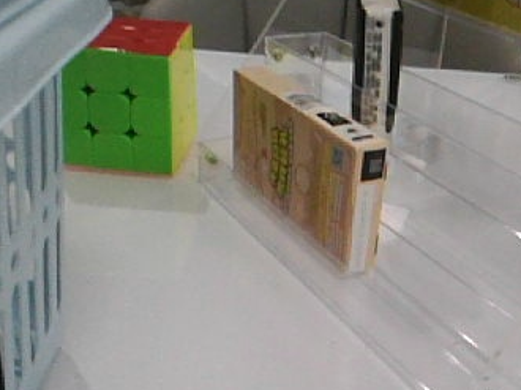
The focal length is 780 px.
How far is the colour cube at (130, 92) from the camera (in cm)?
59.6
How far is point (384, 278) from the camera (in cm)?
48.1
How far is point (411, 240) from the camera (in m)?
0.52
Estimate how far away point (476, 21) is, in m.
0.46
